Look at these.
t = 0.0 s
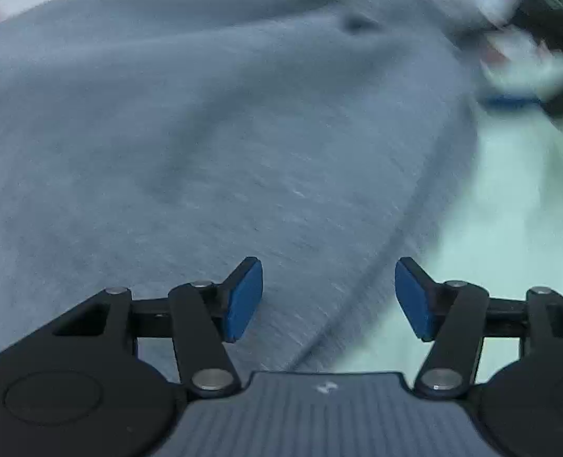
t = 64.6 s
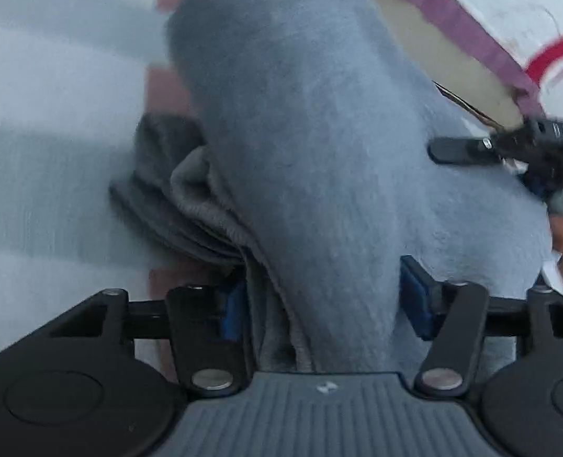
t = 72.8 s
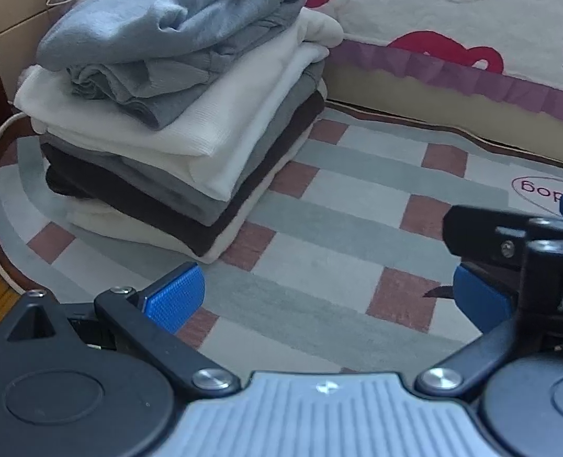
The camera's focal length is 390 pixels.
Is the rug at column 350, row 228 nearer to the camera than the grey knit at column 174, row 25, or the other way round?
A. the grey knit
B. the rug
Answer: A
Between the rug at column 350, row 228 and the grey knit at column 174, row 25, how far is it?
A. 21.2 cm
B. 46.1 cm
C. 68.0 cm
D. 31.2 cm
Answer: D
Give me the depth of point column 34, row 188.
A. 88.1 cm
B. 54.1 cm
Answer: B
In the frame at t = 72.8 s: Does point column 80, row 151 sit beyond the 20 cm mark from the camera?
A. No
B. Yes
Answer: B
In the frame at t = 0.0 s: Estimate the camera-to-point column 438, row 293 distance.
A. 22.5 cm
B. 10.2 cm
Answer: B
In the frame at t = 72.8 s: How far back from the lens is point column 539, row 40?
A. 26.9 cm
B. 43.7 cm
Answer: B
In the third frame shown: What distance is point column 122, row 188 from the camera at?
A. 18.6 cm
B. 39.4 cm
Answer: B
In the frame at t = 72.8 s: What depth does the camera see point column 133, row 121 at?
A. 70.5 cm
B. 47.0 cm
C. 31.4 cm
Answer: C
